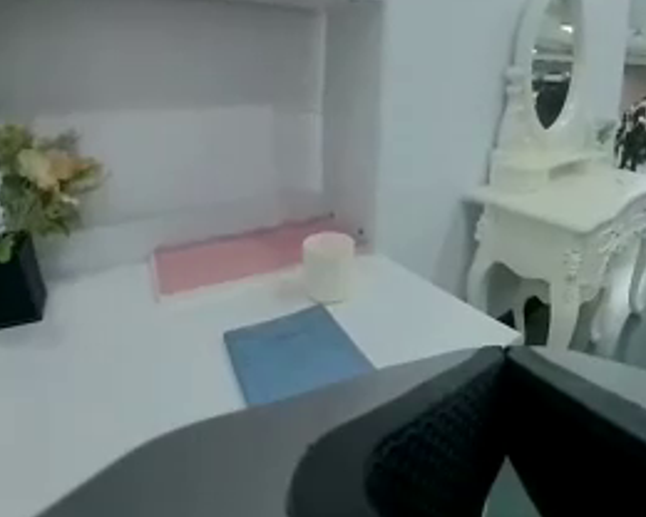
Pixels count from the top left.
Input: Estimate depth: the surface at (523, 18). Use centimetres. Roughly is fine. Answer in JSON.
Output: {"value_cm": 99}
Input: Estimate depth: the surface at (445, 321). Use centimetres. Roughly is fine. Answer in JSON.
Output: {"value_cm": 57}
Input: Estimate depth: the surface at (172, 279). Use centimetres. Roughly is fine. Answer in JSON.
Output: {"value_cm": 72}
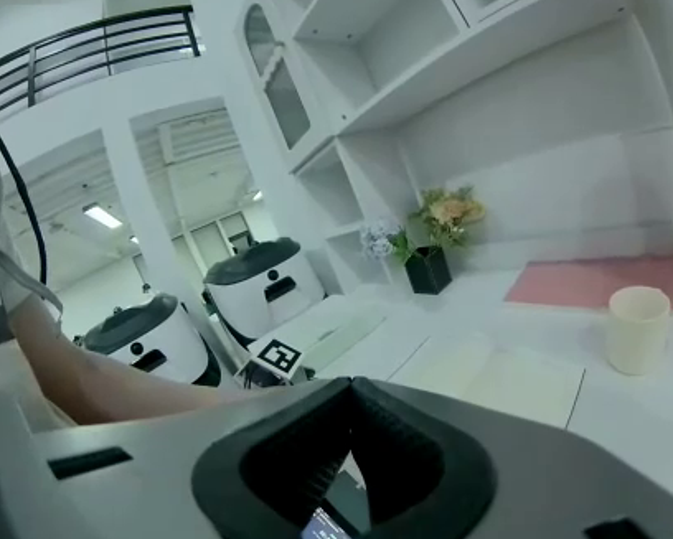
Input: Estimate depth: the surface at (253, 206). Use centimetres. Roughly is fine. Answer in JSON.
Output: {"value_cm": 461}
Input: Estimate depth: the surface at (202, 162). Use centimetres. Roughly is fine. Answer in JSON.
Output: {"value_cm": 311}
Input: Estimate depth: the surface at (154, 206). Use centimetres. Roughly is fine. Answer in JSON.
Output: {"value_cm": 154}
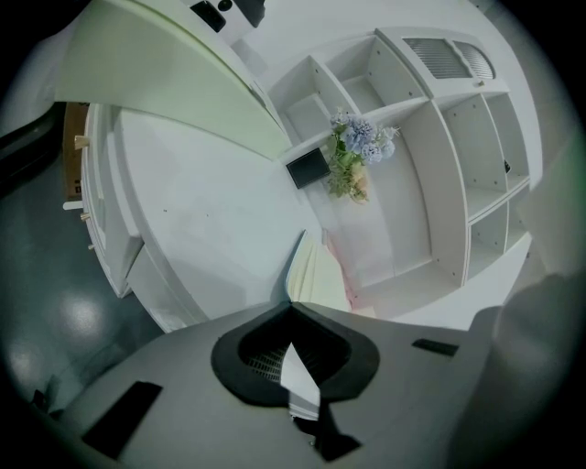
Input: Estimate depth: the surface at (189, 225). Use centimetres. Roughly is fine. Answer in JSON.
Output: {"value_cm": 7}
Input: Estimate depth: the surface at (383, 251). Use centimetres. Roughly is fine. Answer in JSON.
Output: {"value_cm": 60}
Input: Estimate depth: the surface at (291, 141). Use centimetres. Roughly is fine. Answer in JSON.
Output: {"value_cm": 52}
